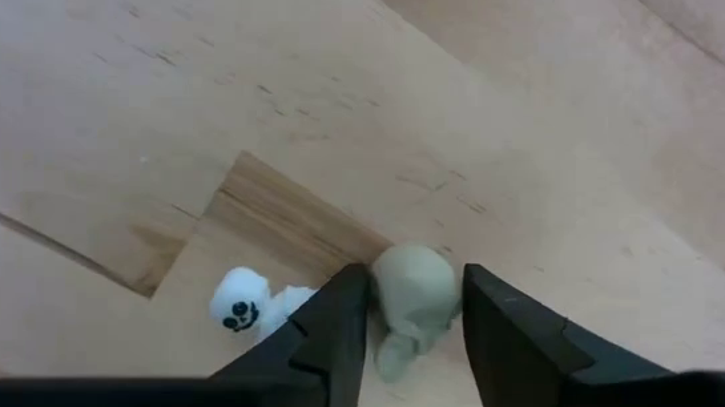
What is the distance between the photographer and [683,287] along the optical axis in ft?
0.385

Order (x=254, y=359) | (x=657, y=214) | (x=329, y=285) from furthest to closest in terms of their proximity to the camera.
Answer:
1. (x=657, y=214)
2. (x=329, y=285)
3. (x=254, y=359)

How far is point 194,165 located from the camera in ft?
0.334

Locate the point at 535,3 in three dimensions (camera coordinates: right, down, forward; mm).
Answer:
(40, -46, 100)

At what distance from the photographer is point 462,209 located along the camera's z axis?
0.108 m

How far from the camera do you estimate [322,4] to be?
97 mm

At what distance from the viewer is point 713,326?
12.1cm

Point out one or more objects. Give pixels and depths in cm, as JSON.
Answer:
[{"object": "white ghost trinket", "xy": [242, 302], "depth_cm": 10.6}, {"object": "pale grey-beige skull trinket", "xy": [413, 298], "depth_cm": 9.8}]

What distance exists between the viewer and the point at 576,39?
4.01 inches

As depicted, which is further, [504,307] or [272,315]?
[272,315]

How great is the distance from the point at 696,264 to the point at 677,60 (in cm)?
5.6

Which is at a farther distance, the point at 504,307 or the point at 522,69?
the point at 522,69

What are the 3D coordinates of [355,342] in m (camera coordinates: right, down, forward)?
(-0.001, 0.027, 0.083)

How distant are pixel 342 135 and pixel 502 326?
0.055 m

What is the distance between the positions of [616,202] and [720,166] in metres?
0.030

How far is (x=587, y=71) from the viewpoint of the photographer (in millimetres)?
104

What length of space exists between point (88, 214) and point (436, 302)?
8.3cm

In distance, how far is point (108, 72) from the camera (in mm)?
97
